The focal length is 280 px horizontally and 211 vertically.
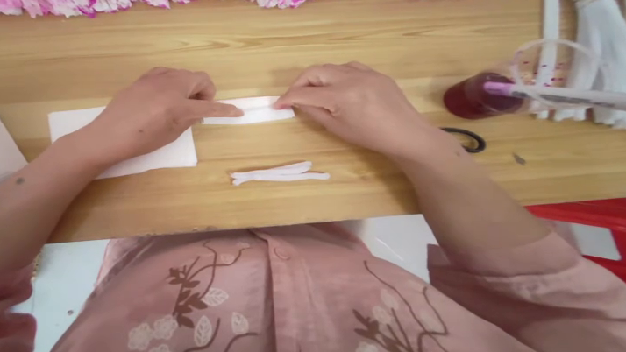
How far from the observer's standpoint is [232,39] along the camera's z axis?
26.3cm

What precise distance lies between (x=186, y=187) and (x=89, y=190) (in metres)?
0.093

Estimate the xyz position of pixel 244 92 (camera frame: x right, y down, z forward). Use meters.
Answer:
(-0.068, -0.114, 0.268)

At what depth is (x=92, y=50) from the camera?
0.716 feet

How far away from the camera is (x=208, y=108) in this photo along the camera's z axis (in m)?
0.206

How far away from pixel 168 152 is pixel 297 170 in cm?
12.6

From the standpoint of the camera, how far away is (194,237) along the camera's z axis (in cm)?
27.8

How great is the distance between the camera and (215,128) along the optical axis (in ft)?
0.845

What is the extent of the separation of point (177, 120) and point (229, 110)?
0.052m

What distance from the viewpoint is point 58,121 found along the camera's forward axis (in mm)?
206

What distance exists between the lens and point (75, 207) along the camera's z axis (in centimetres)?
21.5

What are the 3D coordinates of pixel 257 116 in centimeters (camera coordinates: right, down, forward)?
(-5.3, -7.9, 26.9)

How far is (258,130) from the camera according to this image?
10.70 inches

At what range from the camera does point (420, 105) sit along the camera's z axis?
328 mm

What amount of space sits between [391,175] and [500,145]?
12.5cm

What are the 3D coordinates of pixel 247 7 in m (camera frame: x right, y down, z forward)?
(-0.066, -0.251, 0.265)

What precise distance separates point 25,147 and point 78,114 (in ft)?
0.220
